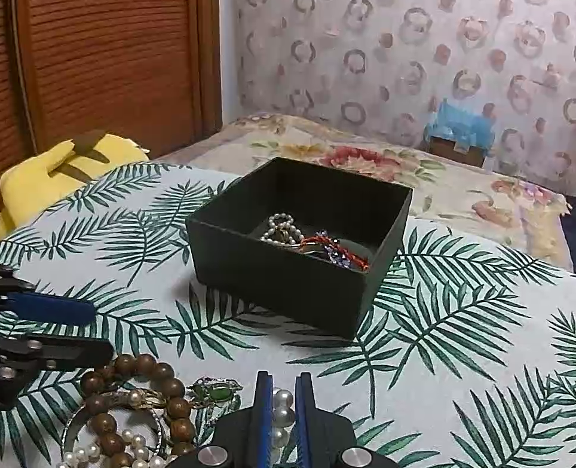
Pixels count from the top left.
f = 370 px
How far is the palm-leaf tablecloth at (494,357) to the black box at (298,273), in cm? It comes to 14.7 centimetres.
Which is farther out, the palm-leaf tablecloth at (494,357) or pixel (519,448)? That would be the palm-leaf tablecloth at (494,357).
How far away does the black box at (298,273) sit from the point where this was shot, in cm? Estimated at 21.7 centimetres.
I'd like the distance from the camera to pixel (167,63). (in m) It's about 1.172 metres away.
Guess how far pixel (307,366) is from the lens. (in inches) 8.3 inches.
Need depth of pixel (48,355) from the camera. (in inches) 5.7 inches or so.
